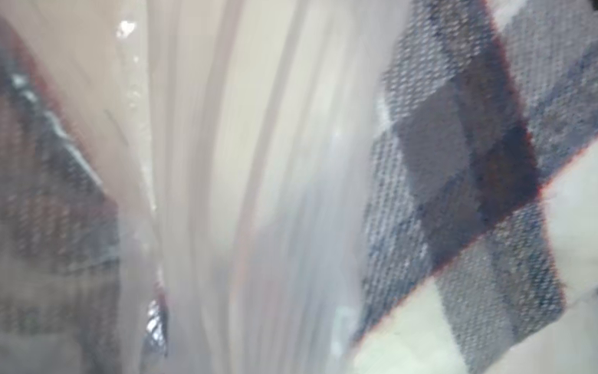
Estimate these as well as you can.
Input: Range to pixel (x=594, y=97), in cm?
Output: Maybe 16.5 centimeters.
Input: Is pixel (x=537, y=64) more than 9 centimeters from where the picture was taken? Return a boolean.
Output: true
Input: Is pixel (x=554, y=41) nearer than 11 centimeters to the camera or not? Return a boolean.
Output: false
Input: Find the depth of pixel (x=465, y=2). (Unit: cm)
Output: Pixel (x=465, y=2) sits about 14.1 centimeters away.
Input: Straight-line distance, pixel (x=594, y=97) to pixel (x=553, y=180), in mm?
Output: Roughly 27 millimeters.
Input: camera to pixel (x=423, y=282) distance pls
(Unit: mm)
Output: Depth: 153 millimeters.
